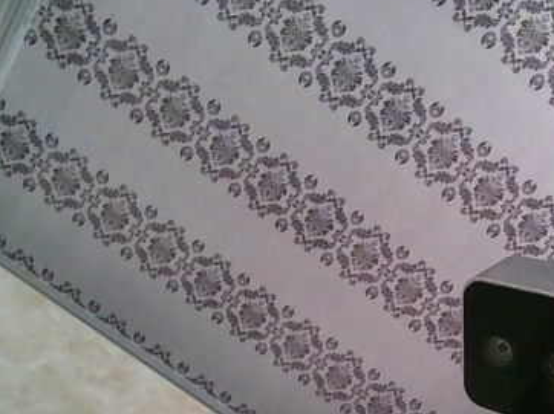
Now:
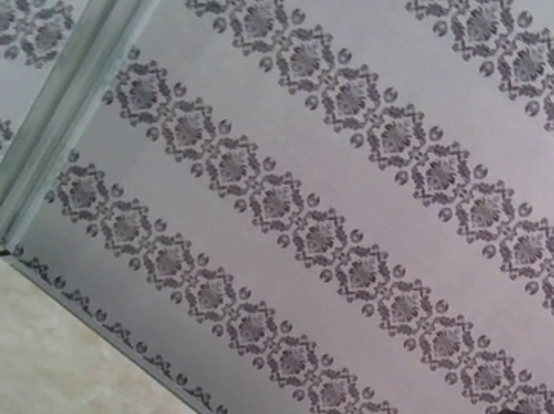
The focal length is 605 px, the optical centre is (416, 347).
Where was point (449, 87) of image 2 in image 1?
[400, 19]
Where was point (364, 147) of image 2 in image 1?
[314, 86]
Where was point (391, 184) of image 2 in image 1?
[343, 125]
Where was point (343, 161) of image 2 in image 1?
[291, 101]
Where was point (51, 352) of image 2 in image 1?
out of view
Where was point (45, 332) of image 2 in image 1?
out of view
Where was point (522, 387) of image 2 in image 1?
hidden
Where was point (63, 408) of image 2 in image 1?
[11, 375]
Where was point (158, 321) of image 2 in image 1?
[109, 278]
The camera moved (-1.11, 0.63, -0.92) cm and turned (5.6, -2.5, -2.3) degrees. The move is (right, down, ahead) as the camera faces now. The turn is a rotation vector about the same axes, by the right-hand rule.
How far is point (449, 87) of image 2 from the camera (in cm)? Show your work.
Same point in image 1: (400, 19)
Lens distortion: small
Without the rotation = (400, 19) rotated by (-5.6, 2.5, 2.3) degrees = (438, 92)
Disparity in x = 438 - 449 = -11 px
Pixels from centre = 438 - 416 = 22 px
Depth = (focal length * move right - pixels from centre * move ahead) / disparity = (605 * (-1.11) - 22 * (-0.92)) / (-11) = (-671.55 - (-20.24)) / (-11) = -651.31 / (-11) = 59.2 cm
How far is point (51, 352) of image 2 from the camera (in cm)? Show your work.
Same point in image 1: out of view, so can't triangulate
Depth ~ 54.4 cm
